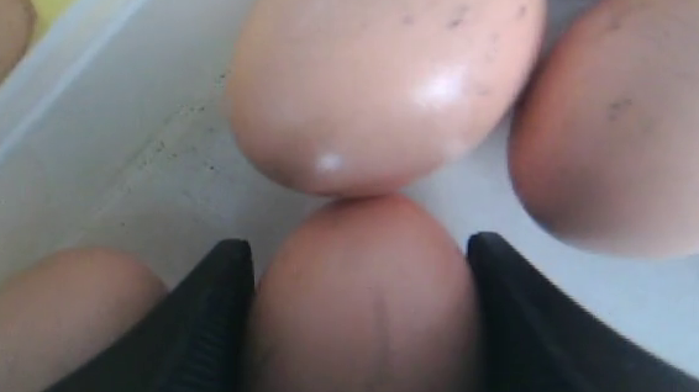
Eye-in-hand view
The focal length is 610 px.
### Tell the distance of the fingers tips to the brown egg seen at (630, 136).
5.9 centimetres

